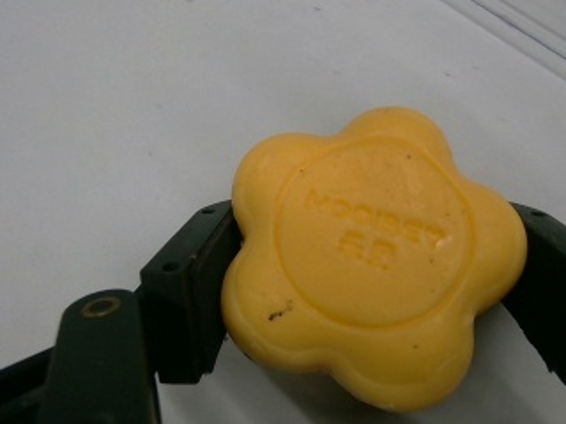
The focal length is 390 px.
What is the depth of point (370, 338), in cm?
6.1
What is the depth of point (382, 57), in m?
0.132
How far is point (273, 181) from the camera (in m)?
0.070
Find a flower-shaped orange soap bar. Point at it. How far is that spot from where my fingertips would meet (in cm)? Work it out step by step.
Where the fingertips would meet: pixel (364, 234), depth ≈ 11.2 cm
Flower-shaped orange soap bar: pixel (382, 253), depth ≈ 6.4 cm
Forward = object depth − fingertip depth = 6.4 − 11.2 = -4.8 cm
Right of the fingertips ≈ -0.1 cm
Down from the fingertips ≈ 0.0 cm
Distance = √(forward² + right² + down²) = √((-4.8)² + (-0.1)² + 0.0²) = 4.8 cm
